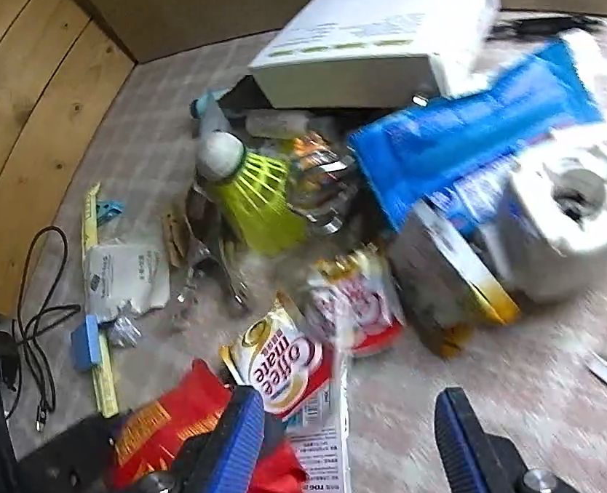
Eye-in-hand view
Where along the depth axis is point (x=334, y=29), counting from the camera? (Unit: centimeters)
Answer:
~23.5 cm
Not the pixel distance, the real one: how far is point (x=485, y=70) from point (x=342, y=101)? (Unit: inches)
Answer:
~3.5 in
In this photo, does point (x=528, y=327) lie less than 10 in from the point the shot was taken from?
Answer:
Yes
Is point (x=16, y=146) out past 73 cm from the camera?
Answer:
No
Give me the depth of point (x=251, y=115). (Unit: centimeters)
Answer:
~29.3 cm
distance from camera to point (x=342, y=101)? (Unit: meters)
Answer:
~0.238 m
